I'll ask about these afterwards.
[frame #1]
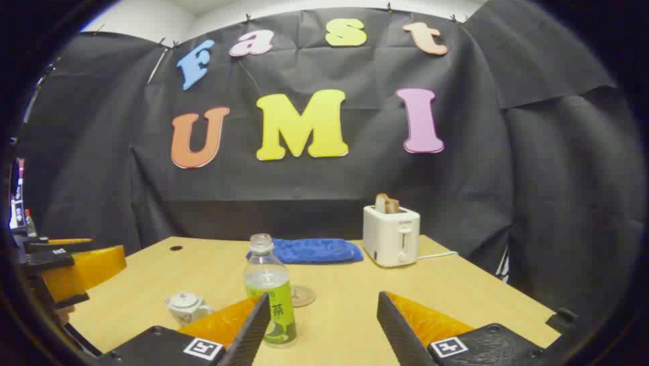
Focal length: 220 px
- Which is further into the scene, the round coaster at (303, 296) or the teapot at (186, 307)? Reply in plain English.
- Of the pair the round coaster at (303, 296) and the teapot at (186, 307), the one farther out is the round coaster.
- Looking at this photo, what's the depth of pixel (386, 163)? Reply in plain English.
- In this image, the depth of pixel (386, 163) is roughly 79.2 centimeters.
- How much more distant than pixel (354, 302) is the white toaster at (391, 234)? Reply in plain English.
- The camera's distance to the white toaster at (391, 234) is greater than its distance to pixel (354, 302) by 14.8 centimeters.
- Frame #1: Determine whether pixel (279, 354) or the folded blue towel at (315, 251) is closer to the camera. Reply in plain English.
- When pixel (279, 354) and the folded blue towel at (315, 251) are compared by distance to the camera, the closer is pixel (279, 354).
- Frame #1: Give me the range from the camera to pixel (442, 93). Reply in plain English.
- The camera is separated from pixel (442, 93) by 74.8 centimeters.
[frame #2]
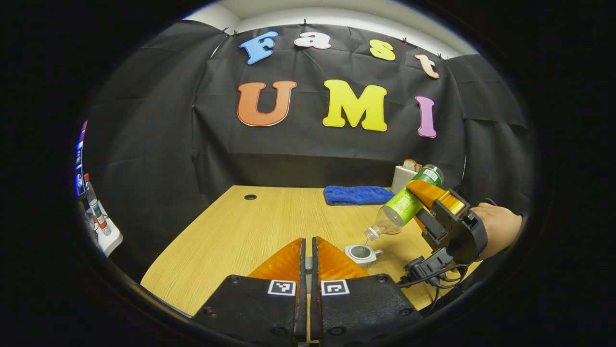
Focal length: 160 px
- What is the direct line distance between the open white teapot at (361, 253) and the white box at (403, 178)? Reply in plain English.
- Between the open white teapot at (361, 253) and the white box at (403, 178), the distance is 52.9 centimeters.
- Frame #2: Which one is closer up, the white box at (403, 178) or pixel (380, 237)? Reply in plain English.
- Between the white box at (403, 178) and pixel (380, 237), the one closer to the camera is pixel (380, 237).
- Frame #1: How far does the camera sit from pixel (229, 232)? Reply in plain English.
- The distance between the camera and pixel (229, 232) comes out to 87.1 centimeters.
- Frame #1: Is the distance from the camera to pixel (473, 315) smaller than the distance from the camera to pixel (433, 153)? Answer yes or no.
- yes
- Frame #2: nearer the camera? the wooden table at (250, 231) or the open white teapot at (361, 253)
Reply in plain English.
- Of the wooden table at (250, 231) and the open white teapot at (361, 253), the lower depth value goes to the open white teapot.
